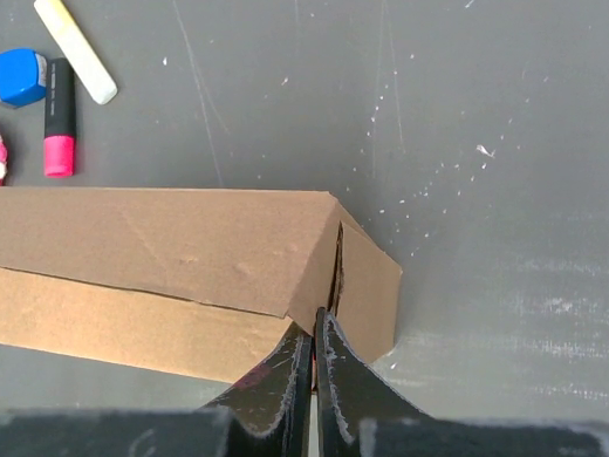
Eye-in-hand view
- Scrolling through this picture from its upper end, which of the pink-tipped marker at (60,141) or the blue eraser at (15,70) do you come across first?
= the blue eraser
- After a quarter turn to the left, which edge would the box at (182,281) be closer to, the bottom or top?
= bottom
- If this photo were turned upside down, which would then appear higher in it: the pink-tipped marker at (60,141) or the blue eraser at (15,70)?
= the pink-tipped marker
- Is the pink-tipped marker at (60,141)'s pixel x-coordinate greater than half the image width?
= no
